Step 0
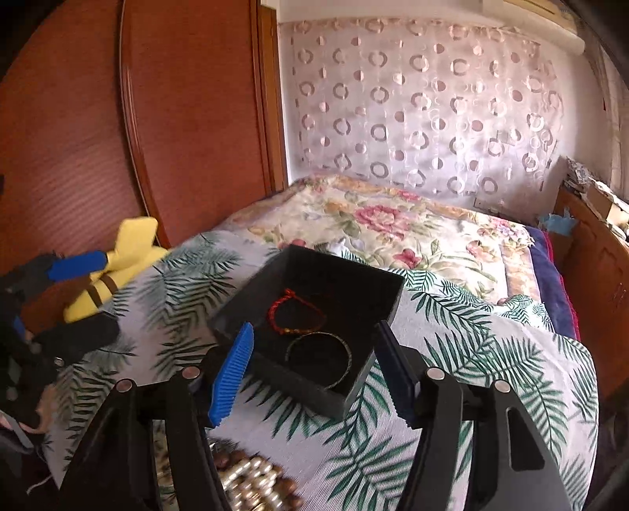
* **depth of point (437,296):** 0.26 m.
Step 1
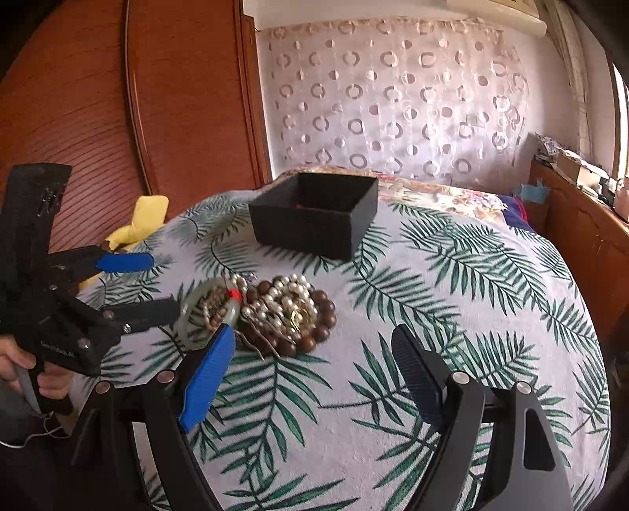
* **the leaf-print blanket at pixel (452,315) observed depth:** 0.18 m.
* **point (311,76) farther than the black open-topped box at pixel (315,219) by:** 1.42 m.
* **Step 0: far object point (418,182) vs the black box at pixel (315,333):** Point (418,182).
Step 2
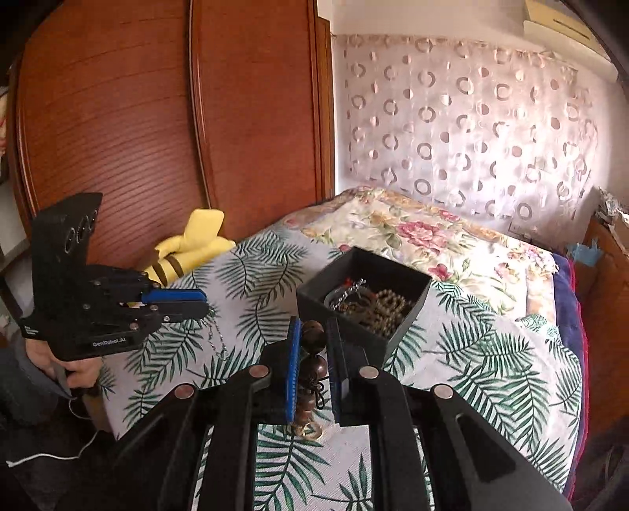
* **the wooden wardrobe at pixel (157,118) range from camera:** 0.61 m.
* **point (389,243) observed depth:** 1.00 m.
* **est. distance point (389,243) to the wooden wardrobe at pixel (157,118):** 1.06 m.
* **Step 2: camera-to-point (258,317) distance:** 0.33 m.
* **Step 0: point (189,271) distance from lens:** 0.33 m.
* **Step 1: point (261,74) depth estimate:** 1.77 m.
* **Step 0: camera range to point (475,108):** 1.19 m.
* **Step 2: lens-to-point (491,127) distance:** 1.23 m.
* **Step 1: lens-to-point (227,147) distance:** 1.11 m.
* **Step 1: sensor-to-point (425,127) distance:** 1.59 m.
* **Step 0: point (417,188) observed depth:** 1.81 m.
